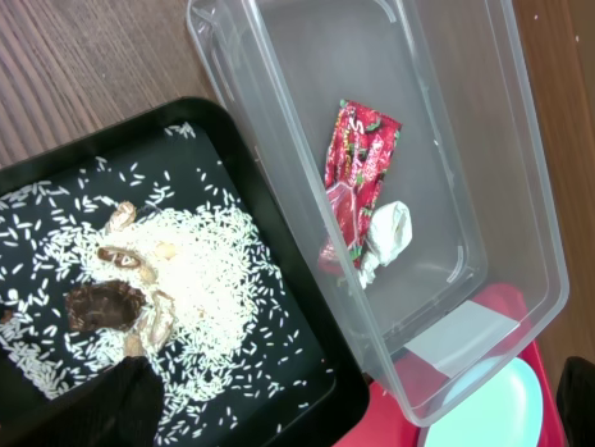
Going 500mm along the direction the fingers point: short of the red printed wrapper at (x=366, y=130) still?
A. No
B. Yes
A
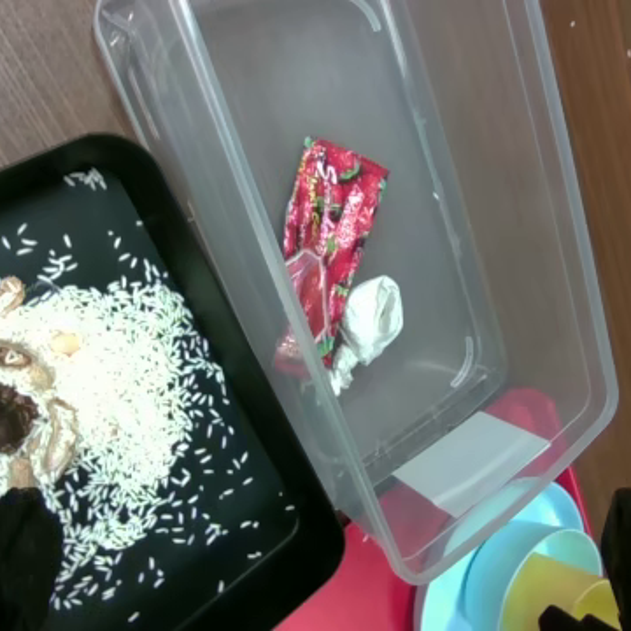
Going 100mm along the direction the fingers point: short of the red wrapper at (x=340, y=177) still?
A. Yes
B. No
A
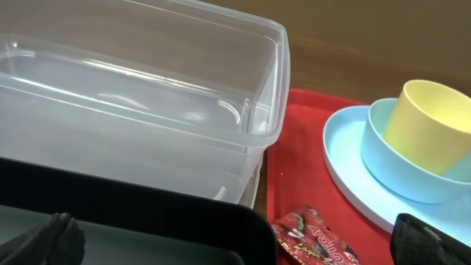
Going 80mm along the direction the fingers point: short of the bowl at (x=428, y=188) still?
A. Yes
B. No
A
